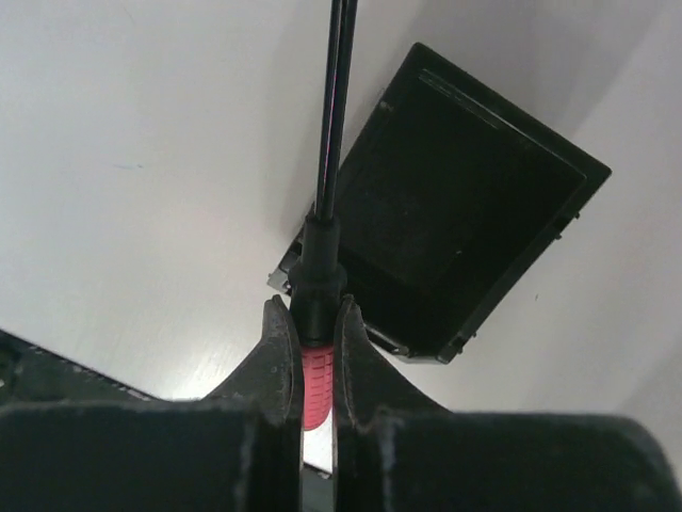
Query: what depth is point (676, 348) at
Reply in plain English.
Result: Point (676, 348) lies at roughly 36.1 centimeters from the camera.
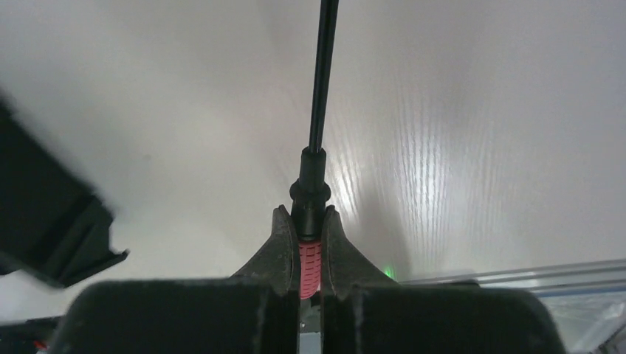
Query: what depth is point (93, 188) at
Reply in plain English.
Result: Point (93, 188) lies at roughly 26.4 centimeters from the camera.
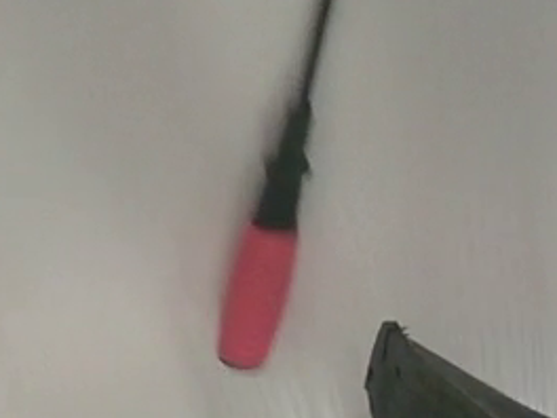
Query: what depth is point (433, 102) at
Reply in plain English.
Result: Point (433, 102) lies at roughly 30.7 centimeters from the camera.
